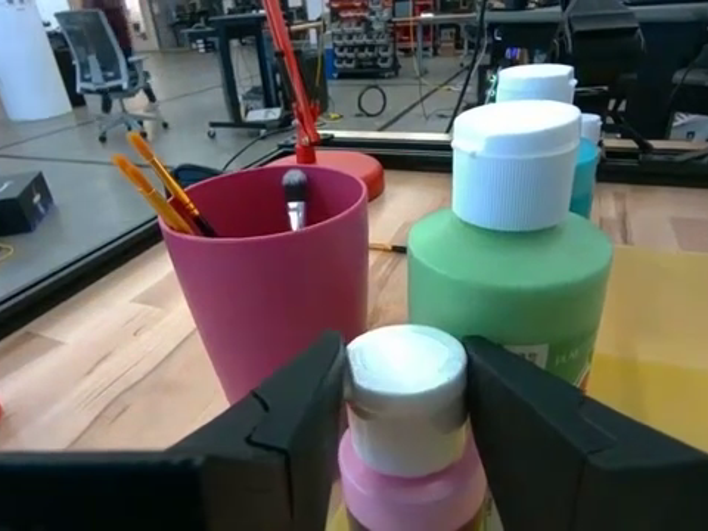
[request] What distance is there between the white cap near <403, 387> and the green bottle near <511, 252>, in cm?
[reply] About 3.7 cm.
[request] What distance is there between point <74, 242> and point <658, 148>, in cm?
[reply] About 268.3 cm.
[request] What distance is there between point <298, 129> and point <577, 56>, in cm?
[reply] About 29.0 cm.
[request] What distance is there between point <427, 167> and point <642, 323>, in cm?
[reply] About 36.0 cm.
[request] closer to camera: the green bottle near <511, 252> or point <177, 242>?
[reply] The green bottle near <511, 252>.
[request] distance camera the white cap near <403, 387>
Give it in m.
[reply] About 0.093 m.
